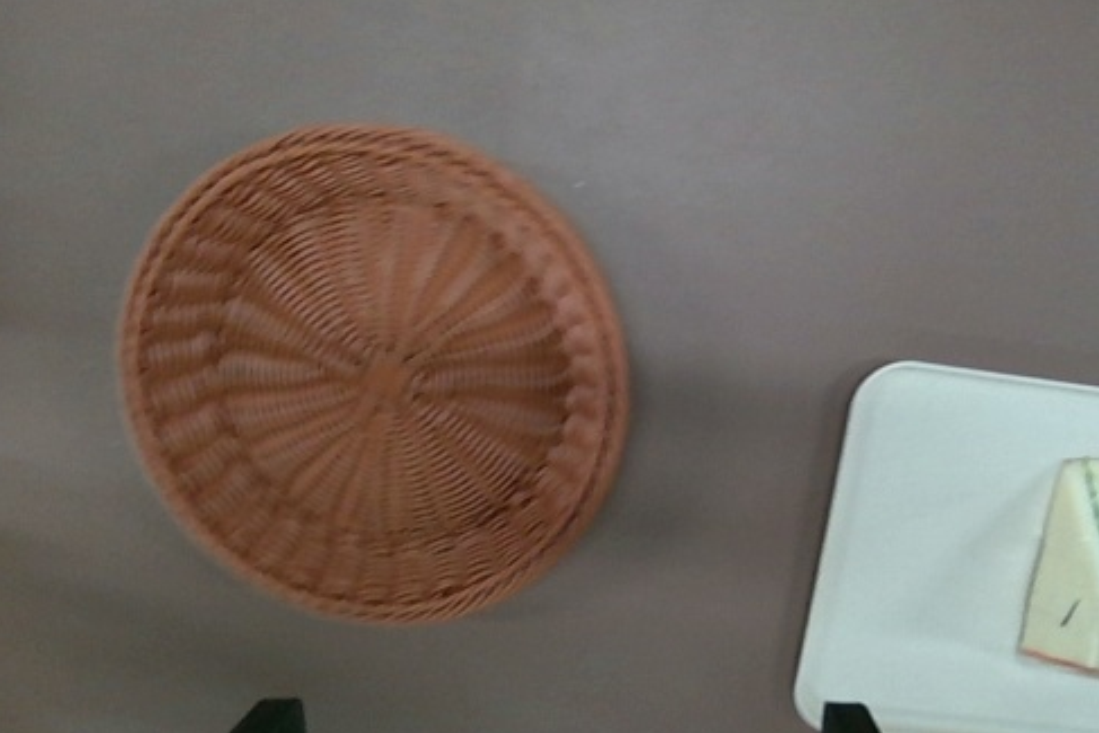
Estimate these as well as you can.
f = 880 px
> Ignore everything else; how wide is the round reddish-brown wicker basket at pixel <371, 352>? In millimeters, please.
289 millimeters
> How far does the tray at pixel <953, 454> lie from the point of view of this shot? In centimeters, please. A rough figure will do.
57 centimeters
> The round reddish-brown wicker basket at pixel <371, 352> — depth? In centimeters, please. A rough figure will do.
54 centimeters
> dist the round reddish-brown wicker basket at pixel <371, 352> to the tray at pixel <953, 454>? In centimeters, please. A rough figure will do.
38 centimeters
